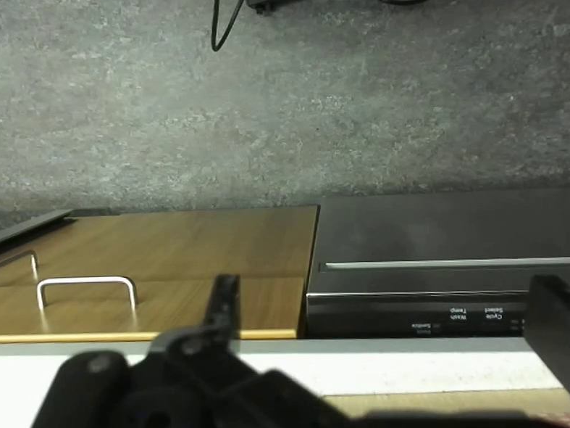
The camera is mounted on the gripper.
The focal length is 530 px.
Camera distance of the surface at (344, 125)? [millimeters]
About 1254 millimeters
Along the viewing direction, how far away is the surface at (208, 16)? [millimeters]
About 1246 millimeters
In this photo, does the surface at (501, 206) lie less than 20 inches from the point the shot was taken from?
No
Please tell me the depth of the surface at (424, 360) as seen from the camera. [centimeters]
About 41.4 centimeters
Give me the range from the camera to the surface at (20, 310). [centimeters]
About 56.9 centimeters
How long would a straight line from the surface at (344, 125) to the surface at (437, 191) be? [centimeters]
About 26.6 centimeters
